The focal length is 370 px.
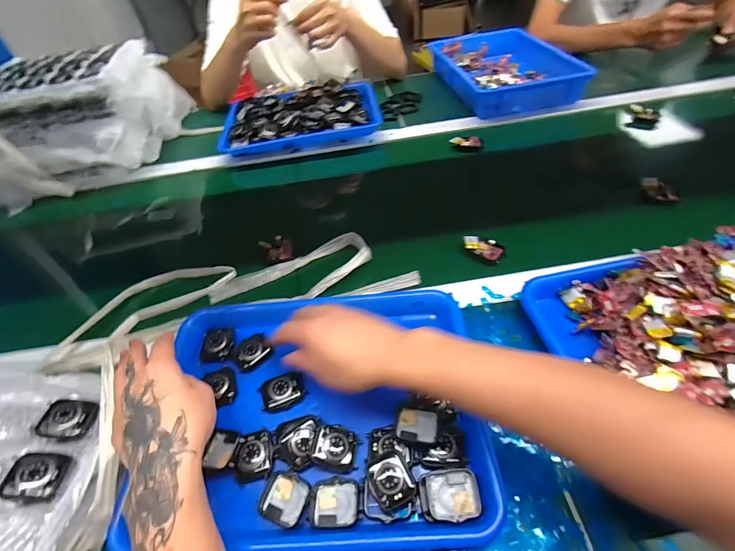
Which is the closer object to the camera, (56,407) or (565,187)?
(56,407)

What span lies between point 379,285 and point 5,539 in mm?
400

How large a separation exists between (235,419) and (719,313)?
47.9 centimetres

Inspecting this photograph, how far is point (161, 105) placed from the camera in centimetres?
78.9

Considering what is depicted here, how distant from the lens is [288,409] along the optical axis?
385mm

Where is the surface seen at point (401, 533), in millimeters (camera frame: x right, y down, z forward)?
(28, 215, 305)

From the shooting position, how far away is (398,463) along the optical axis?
0.329 m

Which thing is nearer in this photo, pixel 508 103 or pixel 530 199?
pixel 508 103

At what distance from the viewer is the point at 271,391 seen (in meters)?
0.387

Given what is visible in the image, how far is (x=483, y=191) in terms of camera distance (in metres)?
1.611

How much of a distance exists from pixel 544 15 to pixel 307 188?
2.525 feet

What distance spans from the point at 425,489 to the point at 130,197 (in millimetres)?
815

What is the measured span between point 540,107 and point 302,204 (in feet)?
2.063

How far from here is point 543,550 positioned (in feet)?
0.972

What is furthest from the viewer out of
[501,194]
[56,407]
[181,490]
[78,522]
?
[501,194]

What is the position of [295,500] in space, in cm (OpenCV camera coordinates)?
(-6.4, 20.1, 32.7)

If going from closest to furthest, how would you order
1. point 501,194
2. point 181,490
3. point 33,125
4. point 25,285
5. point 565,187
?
point 181,490 < point 33,125 < point 25,285 < point 565,187 < point 501,194

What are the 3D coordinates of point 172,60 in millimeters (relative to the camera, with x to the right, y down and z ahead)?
(-1099, -1215, 2066)

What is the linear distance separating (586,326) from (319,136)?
57.5cm

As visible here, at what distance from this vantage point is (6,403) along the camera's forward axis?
1.131ft

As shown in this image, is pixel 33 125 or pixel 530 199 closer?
pixel 33 125

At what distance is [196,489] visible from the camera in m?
0.268

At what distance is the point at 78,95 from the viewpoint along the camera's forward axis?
0.618 metres
